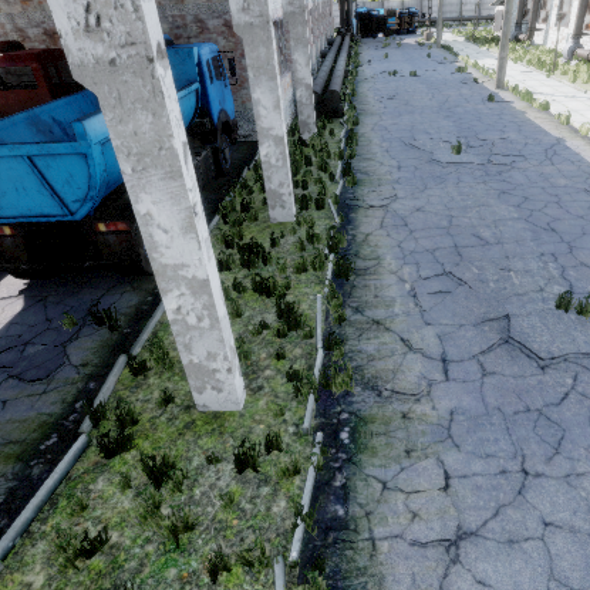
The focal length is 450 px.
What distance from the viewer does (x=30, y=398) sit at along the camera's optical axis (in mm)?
7167

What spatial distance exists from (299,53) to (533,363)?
44.0 ft

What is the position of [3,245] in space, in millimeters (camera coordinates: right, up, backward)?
(-5302, 960, -9203)

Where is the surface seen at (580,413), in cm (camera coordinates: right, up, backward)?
(371, -152, -552)

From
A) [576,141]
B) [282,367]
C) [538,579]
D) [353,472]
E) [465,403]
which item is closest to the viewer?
[538,579]

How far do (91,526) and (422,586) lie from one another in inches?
139

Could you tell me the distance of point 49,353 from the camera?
7.97 metres

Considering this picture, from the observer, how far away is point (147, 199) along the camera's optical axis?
4777mm

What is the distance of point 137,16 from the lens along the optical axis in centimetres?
384

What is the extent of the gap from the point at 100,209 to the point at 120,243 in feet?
2.55

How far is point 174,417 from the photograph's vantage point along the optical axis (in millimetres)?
6472

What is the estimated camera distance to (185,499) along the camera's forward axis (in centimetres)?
542

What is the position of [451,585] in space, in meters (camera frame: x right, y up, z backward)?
(1.49, -2.70, -4.22)

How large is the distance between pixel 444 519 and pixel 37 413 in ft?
18.3

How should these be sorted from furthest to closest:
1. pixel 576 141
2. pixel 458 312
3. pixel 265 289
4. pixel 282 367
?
pixel 576 141 → pixel 265 289 → pixel 458 312 → pixel 282 367

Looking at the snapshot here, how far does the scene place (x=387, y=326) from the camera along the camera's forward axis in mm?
7481

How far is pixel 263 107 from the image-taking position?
9.85 m

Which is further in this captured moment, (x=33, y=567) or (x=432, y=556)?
(x=33, y=567)

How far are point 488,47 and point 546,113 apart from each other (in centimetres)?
2625

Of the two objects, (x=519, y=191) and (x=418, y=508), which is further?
(x=519, y=191)

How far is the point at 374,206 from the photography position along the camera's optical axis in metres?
11.4

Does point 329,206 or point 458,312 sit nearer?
point 458,312

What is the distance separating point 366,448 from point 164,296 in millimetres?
3006
